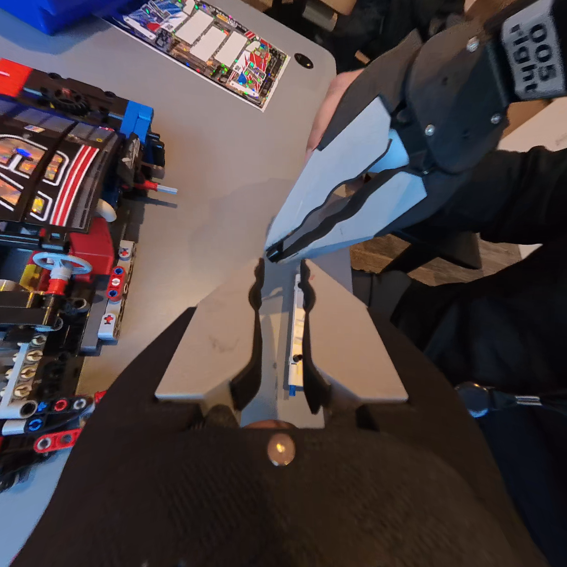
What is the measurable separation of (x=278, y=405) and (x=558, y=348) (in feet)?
0.808

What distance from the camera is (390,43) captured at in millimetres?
782

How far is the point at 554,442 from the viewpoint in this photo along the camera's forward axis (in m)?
0.189

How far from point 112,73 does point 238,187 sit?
0.552 feet

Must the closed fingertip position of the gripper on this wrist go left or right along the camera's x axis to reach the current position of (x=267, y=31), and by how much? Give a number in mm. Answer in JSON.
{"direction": "left", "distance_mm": 26}

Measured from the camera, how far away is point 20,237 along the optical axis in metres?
0.110

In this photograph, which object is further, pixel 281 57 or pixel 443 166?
pixel 281 57

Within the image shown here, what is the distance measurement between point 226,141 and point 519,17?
23.7 centimetres

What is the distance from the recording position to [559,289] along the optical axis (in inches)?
8.52

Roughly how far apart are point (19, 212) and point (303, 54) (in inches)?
18.72

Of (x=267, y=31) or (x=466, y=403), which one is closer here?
(x=466, y=403)

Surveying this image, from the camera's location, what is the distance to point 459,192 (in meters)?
0.291

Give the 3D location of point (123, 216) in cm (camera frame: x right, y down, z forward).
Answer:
(-12.4, -5.2, 18.5)

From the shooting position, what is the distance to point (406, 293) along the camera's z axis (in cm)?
38.1

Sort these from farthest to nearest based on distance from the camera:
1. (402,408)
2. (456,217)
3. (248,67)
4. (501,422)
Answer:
(248,67) → (456,217) → (501,422) → (402,408)

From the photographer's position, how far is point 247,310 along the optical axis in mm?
93

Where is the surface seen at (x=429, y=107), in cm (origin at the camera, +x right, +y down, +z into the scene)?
(7.9, -9.5, 12.8)

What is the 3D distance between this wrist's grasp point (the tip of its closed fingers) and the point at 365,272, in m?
0.300

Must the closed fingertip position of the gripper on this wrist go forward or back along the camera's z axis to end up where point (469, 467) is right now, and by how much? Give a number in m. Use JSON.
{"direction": "back", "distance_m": 0.102}

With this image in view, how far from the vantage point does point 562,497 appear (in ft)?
0.587

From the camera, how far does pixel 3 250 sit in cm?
14.7

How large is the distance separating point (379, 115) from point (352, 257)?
112.8 cm

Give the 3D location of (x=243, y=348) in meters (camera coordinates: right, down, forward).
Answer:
(-0.013, 0.021, 0.077)

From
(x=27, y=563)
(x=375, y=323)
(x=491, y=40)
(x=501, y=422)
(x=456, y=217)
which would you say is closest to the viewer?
(x=27, y=563)

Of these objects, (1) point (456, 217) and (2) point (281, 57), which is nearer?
(1) point (456, 217)

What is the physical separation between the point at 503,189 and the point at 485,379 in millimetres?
224

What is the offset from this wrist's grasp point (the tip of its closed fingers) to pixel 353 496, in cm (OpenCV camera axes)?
(1.3, 5.4, -10.9)
